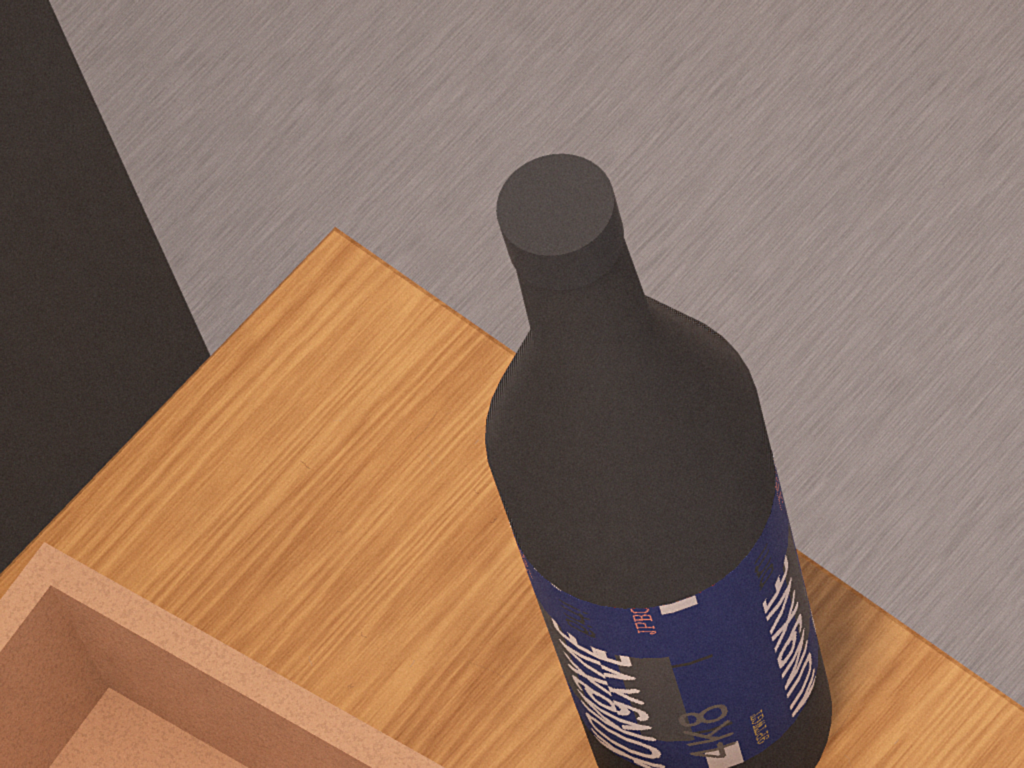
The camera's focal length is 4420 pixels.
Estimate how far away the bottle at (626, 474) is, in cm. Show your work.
Physical size ~ 7.5 cm
Endpoints: (504, 506), (768, 438)
Apparent size = sqrt((768 - 504)**2 + (506 - 438)**2) = 273 px
Distance = focal length * physical size / apparent size = 4420 * 7.5 / 273 = 121.4 cm
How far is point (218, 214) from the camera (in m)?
2.63
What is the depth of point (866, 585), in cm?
243.8
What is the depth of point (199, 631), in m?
1.32
